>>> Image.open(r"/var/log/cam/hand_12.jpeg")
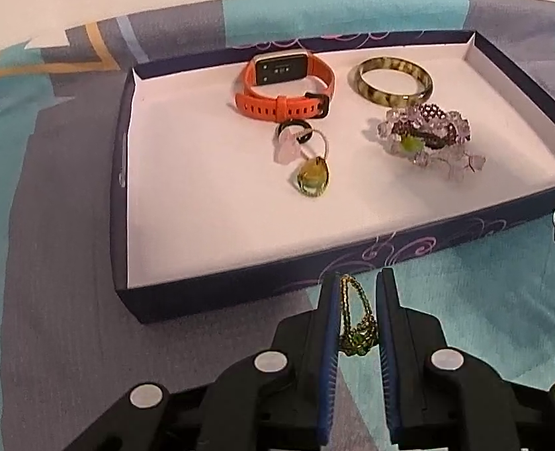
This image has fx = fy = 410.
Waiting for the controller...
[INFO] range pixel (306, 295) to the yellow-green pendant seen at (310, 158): 3.6 inches
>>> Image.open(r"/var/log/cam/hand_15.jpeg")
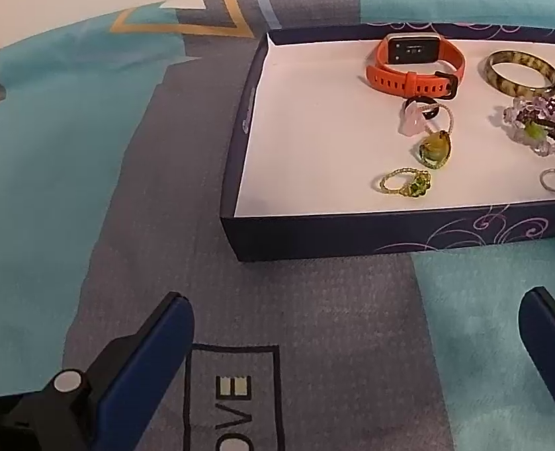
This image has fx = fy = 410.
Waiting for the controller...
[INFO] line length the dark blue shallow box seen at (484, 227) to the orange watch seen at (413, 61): 6.7 inches
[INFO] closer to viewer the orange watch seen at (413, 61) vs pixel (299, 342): pixel (299, 342)
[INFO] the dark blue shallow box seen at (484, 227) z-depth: 6.4 inches
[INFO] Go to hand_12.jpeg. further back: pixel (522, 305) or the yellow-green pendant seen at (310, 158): the yellow-green pendant seen at (310, 158)
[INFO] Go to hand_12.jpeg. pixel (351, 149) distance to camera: 9.8 inches
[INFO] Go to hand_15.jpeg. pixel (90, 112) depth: 12.1 inches
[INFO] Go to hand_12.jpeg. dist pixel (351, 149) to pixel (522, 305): 5.5 inches
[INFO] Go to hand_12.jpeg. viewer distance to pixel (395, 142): 9.6 inches
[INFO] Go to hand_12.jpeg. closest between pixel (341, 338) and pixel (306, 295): pixel (341, 338)
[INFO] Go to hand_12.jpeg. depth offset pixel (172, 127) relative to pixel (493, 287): 3.1 inches
